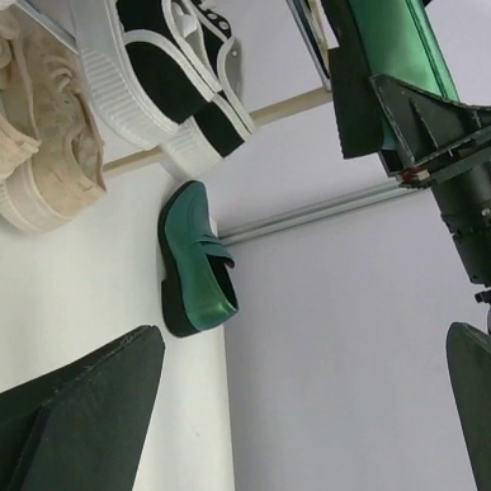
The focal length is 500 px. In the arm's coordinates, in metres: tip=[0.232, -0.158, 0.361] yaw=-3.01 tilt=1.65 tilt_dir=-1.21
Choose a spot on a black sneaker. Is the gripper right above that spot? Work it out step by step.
Black sneaker: at (136, 22)
Spot straight below the gripper: left of the image
Offset right in the image ≈ -0.083 m (measured in the arm's xy plane; from this camera angle, the point appears right of the landing spot)
Offset up in the image ≈ 0.275 m
Image right, in the arm's axes = (cos(yaw), sin(yaw)) = (cos(-3.01), sin(-3.01)) = (-0.991, -0.131)
Image up, in the arm's axes = (-sin(yaw), cos(yaw)) = (0.131, -0.991)
Move = offset right * image right + offset up * image up = -0.083 * (-0.991, -0.131) + 0.275 * (0.131, -0.991) = (0.118, -0.262) m
Goal = tip + move = (0.232, -0.158) + (0.118, -0.262) = (0.350, -0.420) m
Distance to move = sqrt(0.118^2 + (-0.262)^2) = 0.287 m
Lined up (within 0.02 m)? 0.287 >= 0.02, so no
